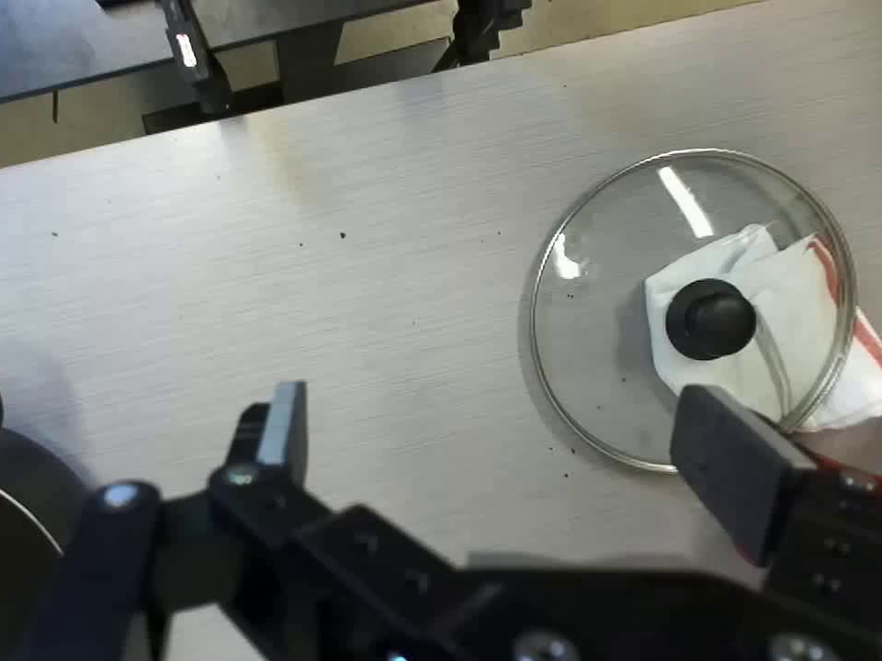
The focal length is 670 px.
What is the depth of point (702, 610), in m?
0.080
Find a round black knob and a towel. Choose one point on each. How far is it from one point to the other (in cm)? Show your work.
Round black knob: pixel (710, 310), depth ~ 49.3 cm
Towel: pixel (784, 276), depth ~ 52.6 cm
Difference across the image ~ 7.9 cm
Depth difference = 52.6 - 49.3 = 3.3 cm
Distance = sqrt(difference across the image**2 + depth difference**2) = sqrt(7.9**2 + 3.3**2) = 8.6 cm
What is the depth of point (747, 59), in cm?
50.2
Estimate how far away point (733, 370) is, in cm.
53.5
